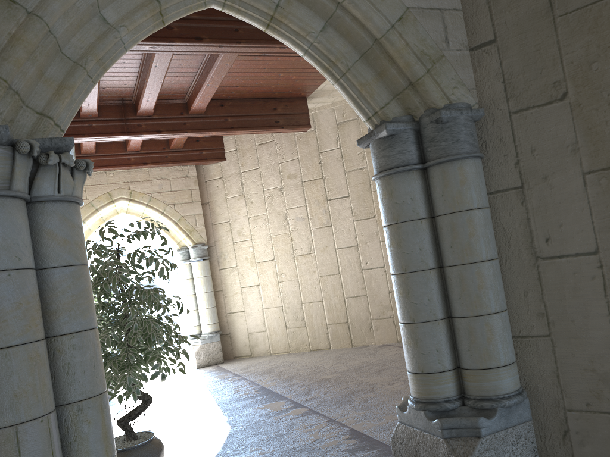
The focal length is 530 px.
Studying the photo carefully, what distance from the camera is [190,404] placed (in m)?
5.25

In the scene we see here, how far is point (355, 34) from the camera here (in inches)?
90.7

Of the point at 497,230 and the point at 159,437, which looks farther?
the point at 159,437

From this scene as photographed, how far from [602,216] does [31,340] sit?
2.21 m

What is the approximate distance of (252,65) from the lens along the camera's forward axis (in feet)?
18.0

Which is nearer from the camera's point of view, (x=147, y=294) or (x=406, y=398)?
(x=406, y=398)

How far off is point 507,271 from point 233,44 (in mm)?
2744

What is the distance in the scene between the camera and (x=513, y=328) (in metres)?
2.46

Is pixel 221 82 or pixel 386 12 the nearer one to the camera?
pixel 386 12

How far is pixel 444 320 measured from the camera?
2.39 m

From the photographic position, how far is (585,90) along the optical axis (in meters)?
2.20

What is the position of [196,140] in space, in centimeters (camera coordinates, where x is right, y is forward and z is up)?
(-158, 769, 165)

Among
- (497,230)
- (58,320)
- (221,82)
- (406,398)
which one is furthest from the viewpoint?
(221,82)

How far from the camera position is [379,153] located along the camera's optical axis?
96.8 inches

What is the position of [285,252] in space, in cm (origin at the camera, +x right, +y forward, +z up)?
(-28, 753, 2)

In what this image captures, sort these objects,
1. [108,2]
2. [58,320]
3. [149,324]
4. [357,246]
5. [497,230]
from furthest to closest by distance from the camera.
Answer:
1. [357,246]
2. [149,324]
3. [497,230]
4. [108,2]
5. [58,320]

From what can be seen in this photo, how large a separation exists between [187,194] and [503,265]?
5.94m

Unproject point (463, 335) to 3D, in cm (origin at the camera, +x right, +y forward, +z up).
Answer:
(70, 234, -37)

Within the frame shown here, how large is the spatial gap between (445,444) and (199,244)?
19.3 feet

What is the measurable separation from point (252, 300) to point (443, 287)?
18.2ft

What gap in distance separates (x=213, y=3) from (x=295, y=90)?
14.2 feet

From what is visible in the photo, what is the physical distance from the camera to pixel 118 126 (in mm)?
5856

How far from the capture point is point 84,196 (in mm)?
7165
